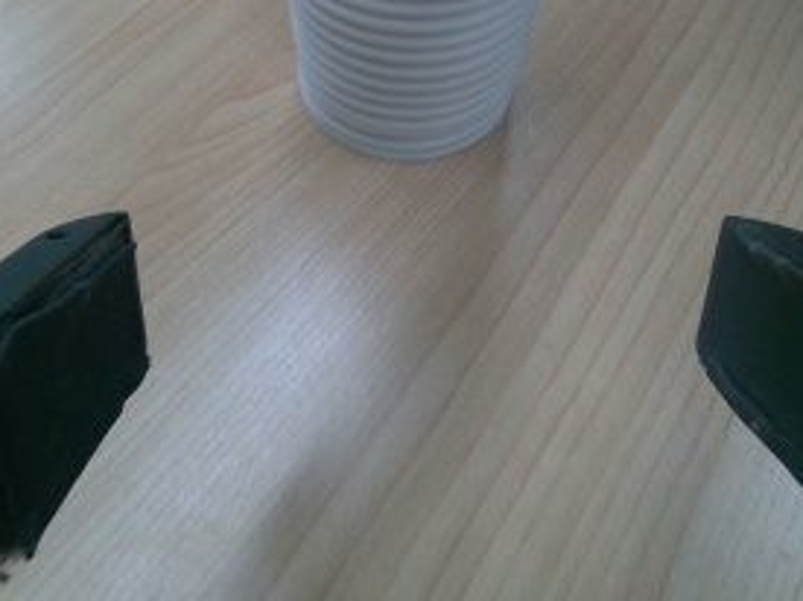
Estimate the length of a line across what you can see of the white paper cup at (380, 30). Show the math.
Real span: about 6.7 cm
Edges: (293, 30), (529, 30)
Span in pixels = 529 - 293 = 236 px
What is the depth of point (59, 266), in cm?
7.9
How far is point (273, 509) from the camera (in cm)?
15.2
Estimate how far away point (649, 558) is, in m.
0.147
